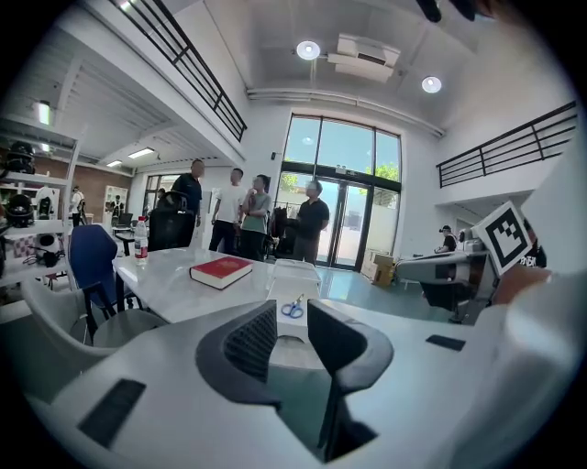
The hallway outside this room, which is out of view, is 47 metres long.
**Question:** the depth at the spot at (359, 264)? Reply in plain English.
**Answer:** From where the picture was taken, the spot at (359, 264) is about 3.55 metres away.

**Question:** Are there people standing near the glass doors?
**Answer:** Yes, a group of people is standing near the glass doors.

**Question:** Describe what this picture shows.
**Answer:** A wide, rounded view from behind a dark gripper shows a bright, high-ceilinged workspace with tables, chairs, a book, a bottle and several people in the background.

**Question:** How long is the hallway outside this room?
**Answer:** The hallway is 47 metres long.

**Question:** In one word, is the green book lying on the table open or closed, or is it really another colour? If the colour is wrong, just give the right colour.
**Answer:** Red

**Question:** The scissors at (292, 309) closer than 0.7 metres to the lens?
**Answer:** yes

